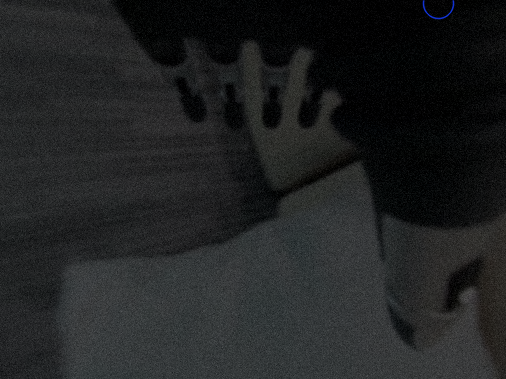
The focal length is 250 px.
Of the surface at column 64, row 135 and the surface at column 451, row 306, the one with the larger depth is the surface at column 64, row 135.
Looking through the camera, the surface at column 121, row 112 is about 52.4 centimeters away.
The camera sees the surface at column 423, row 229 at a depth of 6.3 centimeters.
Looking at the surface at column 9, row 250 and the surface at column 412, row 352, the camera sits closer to the surface at column 412, row 352.
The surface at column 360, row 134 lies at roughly 6.0 centimeters from the camera.
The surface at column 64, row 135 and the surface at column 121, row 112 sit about 11.6 centimeters from each other.
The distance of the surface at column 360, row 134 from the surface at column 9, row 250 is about 50.9 centimeters.
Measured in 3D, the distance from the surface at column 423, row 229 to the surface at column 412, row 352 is 19.4 centimeters.
